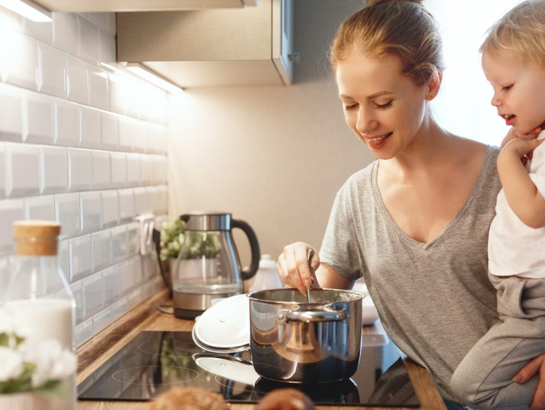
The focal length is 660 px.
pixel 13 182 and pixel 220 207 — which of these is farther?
pixel 220 207

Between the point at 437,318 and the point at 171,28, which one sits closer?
the point at 437,318

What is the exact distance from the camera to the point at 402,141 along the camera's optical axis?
1.36 m

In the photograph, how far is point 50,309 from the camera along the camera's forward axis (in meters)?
0.82

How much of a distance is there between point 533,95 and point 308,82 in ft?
3.45

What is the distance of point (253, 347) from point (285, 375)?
7 centimetres

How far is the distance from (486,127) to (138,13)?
1.15m

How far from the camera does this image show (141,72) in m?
1.80

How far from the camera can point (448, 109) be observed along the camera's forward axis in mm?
2176

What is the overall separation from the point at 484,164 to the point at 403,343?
0.42m

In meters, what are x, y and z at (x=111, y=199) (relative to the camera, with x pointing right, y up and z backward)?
(-0.39, 0.01, -1.65)

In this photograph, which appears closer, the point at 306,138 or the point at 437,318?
the point at 437,318

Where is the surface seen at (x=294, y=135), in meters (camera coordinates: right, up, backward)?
(0.08, 0.23, -2.22)

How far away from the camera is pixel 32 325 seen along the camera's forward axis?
81 cm

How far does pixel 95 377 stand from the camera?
1179 millimetres

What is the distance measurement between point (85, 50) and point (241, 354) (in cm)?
73

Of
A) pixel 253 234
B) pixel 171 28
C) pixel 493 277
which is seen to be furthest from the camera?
pixel 253 234

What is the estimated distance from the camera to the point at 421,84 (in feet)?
4.53

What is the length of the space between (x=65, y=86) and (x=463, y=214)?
2.77ft

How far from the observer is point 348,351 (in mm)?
1062

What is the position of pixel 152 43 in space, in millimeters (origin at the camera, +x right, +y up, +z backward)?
(-291, 394, -1647)

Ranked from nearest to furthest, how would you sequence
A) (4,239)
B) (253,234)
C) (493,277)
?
1. (4,239)
2. (493,277)
3. (253,234)

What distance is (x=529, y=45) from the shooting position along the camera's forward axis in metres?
1.24
